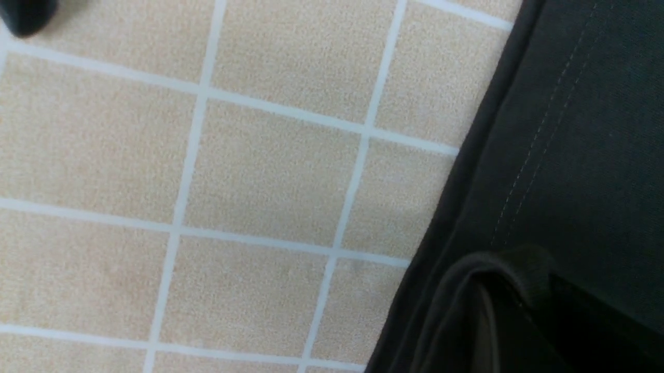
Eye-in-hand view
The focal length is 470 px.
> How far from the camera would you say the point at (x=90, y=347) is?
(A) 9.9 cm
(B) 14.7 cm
B
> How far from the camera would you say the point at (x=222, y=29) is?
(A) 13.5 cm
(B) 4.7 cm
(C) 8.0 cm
A
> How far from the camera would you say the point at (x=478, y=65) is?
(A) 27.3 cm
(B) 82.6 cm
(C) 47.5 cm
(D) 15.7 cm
D
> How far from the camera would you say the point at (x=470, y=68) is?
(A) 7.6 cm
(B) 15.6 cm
B
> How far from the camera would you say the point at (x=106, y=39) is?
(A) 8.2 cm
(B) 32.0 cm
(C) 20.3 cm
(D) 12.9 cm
D
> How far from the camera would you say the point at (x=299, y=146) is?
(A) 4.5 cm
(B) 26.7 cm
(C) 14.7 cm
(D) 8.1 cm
C
